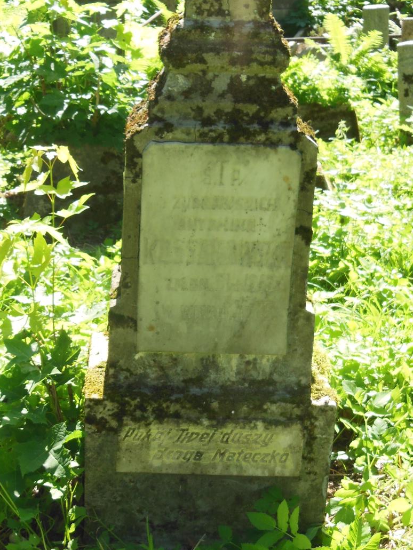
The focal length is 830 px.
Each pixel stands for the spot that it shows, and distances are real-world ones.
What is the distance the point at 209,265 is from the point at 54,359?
77cm

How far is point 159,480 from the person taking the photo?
10.7ft

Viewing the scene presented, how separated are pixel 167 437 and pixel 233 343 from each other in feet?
1.48

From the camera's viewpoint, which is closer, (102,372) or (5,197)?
(102,372)

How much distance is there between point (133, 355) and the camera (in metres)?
3.18

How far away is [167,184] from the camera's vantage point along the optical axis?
3.04m

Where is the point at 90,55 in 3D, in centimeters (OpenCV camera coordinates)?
(-87, -164, 628)

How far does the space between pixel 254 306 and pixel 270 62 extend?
0.89 m

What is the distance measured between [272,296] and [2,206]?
346cm

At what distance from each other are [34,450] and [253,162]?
54.3 inches

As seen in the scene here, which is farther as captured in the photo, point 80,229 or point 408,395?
point 80,229

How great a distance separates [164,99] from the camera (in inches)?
118

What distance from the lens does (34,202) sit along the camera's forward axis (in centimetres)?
629

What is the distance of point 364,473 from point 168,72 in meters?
1.82

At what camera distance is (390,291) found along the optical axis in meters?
4.86

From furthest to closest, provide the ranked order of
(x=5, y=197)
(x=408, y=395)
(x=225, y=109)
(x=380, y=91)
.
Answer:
(x=380, y=91) → (x=5, y=197) → (x=408, y=395) → (x=225, y=109)

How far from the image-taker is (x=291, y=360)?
10.6ft

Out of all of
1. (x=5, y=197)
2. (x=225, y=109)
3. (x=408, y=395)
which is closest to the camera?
(x=225, y=109)

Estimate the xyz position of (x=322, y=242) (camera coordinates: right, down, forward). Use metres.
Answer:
(0.74, -0.21, 5.43)

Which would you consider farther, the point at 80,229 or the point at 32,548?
the point at 80,229

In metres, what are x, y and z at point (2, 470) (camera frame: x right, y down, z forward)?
(-0.81, 0.77, 3.24)

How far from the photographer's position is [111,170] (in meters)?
6.65

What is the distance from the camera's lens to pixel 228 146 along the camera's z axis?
9.91ft
